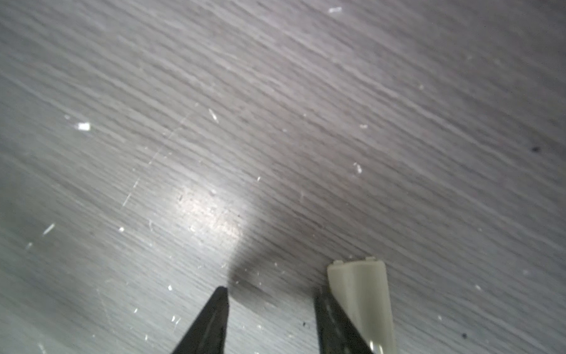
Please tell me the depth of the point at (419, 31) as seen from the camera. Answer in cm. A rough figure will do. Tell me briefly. Close to 7 cm.
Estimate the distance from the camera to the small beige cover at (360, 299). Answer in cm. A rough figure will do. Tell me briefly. 9 cm.
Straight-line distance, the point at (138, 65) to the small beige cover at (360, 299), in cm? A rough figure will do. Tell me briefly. About 13 cm.
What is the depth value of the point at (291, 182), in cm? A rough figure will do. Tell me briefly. Somewhere near 9 cm.
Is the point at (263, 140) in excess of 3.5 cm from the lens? yes
